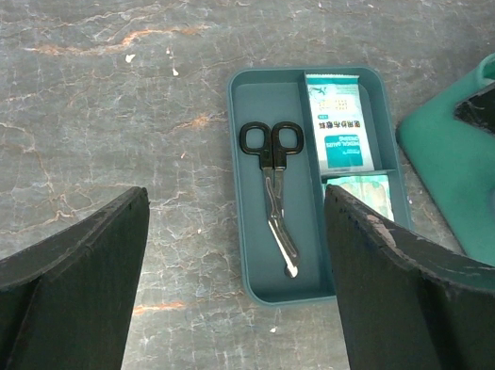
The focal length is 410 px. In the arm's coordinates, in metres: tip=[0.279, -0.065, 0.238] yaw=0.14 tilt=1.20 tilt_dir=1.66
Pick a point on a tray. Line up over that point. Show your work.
Tray: at (268, 99)
Spot straight below the gripper: (205, 245)
Offset right in the picture ≈ 0.060 m
Offset up in the picture ≈ 0.143 m
Picture right, in the arm's axes = (cos(yaw), sin(yaw)) = (cos(0.14), sin(0.14)) = (0.990, 0.140)
Picture up, in the arm's axes = (-sin(yaw), cos(yaw)) = (-0.140, 0.990)
Move = offset right × picture right + offset up × picture up = 0.060 × (0.990, 0.140) + 0.143 × (-0.140, 0.990) = (0.039, 0.150) m
Target = tip + move = (0.279, -0.065) + (0.039, 0.150) = (0.318, 0.085) m
Length of the move = √(0.039² + 0.150²) = 0.155 m
Already lined up (within 0.02 m)? 0.155 ≥ 0.02, so no
